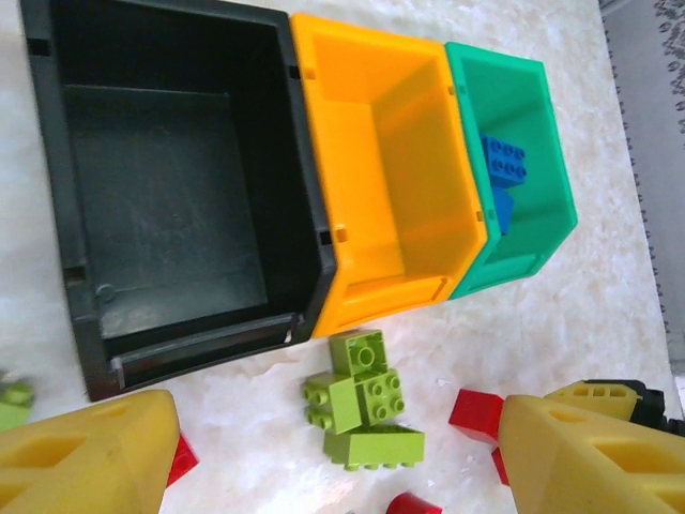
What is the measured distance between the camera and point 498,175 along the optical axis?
0.341 metres

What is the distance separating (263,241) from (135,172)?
0.085m

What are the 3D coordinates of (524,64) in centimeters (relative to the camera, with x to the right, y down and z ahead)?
(15.3, -15.8, 33.7)

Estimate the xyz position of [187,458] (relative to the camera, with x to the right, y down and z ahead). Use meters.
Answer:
(-0.079, 0.107, 0.225)

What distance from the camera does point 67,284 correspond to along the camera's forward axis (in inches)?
6.22

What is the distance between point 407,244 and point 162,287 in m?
0.185

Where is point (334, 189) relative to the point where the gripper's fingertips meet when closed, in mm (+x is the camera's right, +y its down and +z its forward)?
(-1, -72, 130)

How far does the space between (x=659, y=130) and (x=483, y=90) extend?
18.56 inches

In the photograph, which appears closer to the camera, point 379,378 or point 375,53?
point 375,53

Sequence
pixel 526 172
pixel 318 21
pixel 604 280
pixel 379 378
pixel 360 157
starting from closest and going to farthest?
pixel 318 21 < pixel 379 378 < pixel 360 157 < pixel 526 172 < pixel 604 280

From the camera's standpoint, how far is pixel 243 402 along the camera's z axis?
0.866ft

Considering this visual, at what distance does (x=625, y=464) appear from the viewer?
7.2 centimetres

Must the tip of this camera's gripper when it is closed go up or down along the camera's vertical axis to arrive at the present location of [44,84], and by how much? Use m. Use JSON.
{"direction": "up", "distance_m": 0.102}

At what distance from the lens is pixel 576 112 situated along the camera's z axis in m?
0.530

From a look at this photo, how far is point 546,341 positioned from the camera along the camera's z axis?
0.436 metres

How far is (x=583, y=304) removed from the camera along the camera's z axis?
0.482m

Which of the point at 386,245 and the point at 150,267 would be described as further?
the point at 386,245

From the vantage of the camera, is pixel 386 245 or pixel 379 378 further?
pixel 386 245

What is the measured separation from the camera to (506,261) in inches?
13.73

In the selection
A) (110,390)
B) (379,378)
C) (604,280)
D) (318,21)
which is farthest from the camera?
(604,280)

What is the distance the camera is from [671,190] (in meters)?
0.629

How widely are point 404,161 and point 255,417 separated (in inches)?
8.39

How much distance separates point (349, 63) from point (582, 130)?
403mm

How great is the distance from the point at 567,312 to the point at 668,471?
0.447 m

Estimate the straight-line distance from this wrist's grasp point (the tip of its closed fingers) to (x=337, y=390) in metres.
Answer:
0.178

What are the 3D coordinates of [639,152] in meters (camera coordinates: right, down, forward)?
(0.481, -0.171, 0.658)

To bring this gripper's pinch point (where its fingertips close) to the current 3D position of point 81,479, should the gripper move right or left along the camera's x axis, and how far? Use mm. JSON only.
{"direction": "left", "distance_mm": 38}
